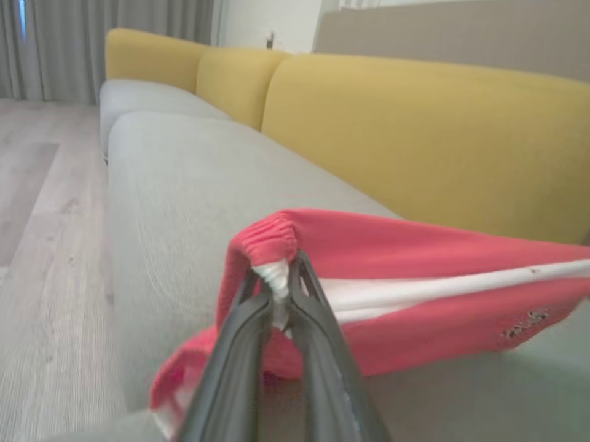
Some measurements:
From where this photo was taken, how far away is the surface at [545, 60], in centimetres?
around 75.5 centimetres
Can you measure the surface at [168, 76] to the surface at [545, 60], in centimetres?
around 211.9 centimetres
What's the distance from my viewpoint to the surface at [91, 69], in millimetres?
around 2535 millimetres
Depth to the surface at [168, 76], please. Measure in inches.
around 83.0 inches
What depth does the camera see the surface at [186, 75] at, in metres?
around 2.146 metres
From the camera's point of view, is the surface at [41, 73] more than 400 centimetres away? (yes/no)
no
